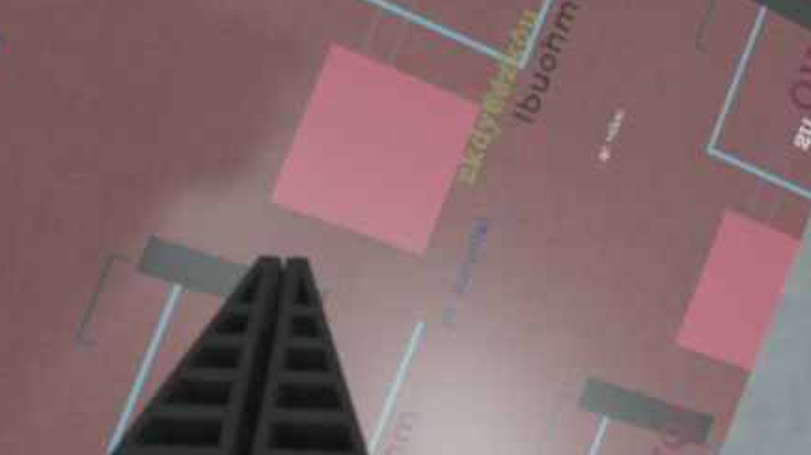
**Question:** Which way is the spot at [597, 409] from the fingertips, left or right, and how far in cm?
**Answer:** 11.5 cm right

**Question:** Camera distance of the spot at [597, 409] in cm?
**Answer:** about 38.3 cm

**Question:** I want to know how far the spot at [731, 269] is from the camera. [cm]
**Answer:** about 39.8 cm

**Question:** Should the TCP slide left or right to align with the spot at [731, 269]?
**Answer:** right

